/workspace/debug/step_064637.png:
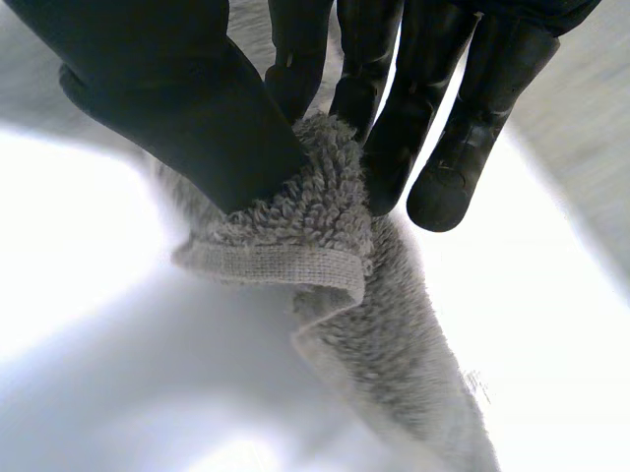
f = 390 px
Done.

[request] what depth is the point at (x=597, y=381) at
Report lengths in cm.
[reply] 50.4
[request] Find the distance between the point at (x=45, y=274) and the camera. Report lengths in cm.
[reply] 34.3
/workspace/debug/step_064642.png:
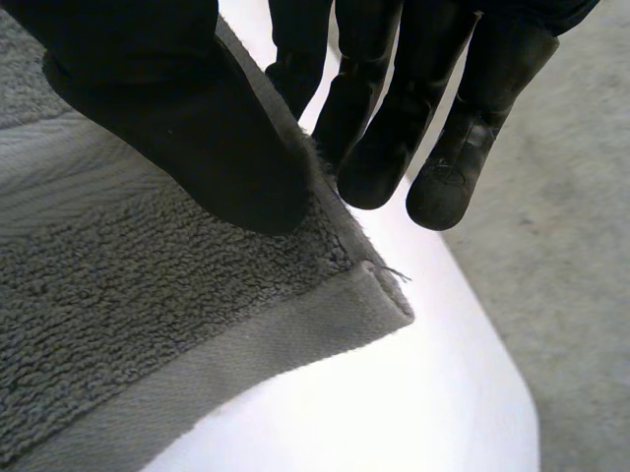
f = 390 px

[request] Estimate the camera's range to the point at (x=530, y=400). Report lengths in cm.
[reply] 54.2
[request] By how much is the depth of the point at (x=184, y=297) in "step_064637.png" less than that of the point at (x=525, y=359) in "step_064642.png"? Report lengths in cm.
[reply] 16.4
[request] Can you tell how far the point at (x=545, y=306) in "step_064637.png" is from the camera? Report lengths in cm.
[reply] 52.0
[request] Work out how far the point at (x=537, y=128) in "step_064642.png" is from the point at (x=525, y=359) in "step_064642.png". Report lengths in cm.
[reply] 32.0
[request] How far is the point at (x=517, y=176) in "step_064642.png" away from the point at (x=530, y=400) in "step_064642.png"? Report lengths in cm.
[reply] 31.5
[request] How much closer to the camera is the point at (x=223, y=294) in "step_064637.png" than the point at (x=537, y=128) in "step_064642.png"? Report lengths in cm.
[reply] 8.8
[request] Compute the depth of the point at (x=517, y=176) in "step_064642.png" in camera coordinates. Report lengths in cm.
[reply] 50.8
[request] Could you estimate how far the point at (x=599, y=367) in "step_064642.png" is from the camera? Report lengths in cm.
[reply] 50.6
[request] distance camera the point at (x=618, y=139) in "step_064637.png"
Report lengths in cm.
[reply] 57.0
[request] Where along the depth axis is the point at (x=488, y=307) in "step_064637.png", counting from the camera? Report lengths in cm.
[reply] 47.6
